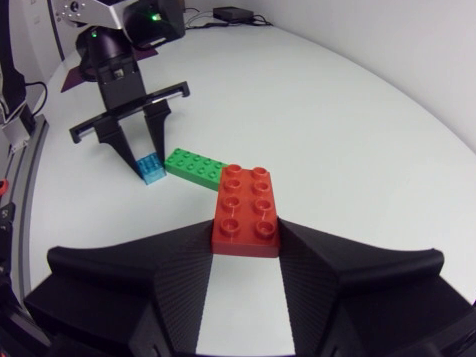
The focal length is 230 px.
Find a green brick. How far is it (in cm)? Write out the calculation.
Pixel: (194, 167)
Endpoints: (189, 180), (198, 155)
Apparent size = √((198 − 189)² + (180 − 155)²) = 27 px
Physical size ≈ 3.4 cm
Depth = focal length × physical size ÷ apparent size = 230 × 3.4 ÷ 27 = 29.0 cm
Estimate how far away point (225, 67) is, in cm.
53.5
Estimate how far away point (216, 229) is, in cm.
9.6
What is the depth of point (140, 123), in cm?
37.4
